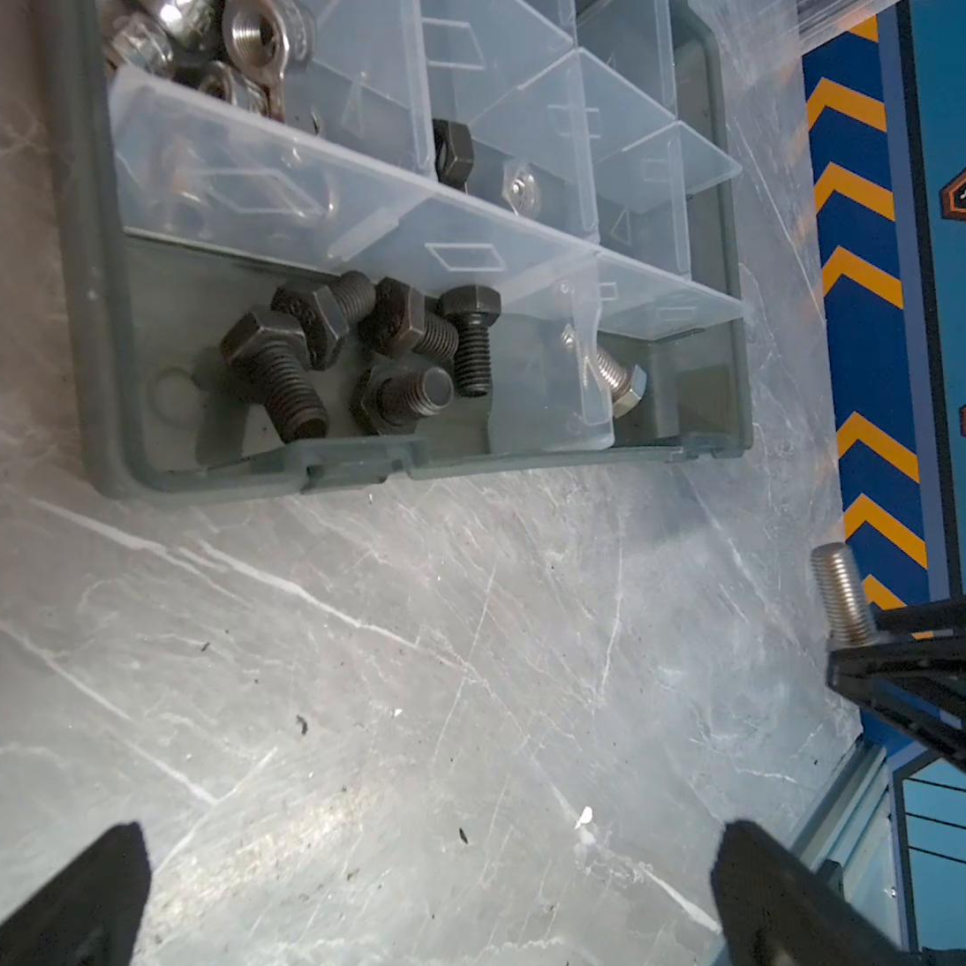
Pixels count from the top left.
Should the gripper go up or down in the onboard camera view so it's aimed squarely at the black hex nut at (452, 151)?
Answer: up
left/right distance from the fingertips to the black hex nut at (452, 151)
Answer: 1.0 centimetres right
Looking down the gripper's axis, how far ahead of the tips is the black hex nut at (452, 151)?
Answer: 17.8 centimetres
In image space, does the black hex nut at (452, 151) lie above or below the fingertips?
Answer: above
